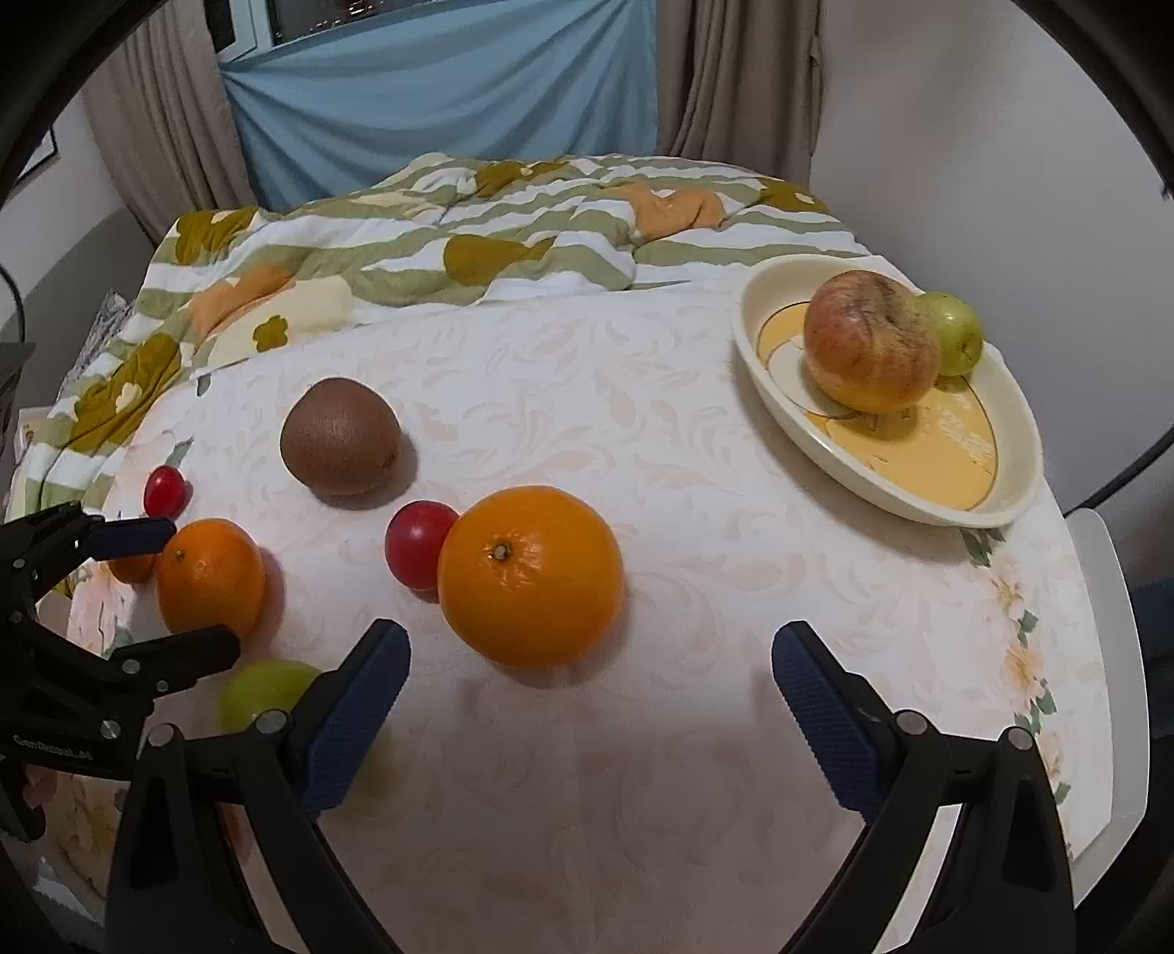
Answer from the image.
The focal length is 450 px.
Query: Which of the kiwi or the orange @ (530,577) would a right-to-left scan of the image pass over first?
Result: The orange
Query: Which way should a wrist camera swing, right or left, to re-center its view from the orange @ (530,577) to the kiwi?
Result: Left
